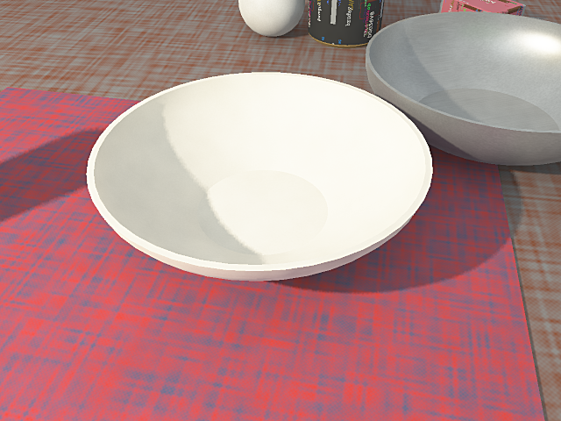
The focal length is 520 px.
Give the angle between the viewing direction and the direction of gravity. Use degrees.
49
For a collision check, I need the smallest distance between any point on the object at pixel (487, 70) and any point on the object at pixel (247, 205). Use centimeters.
0.6
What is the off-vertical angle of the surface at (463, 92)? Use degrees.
89
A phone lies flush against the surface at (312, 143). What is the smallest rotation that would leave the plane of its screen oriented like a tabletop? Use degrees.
34
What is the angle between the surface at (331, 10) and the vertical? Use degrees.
0
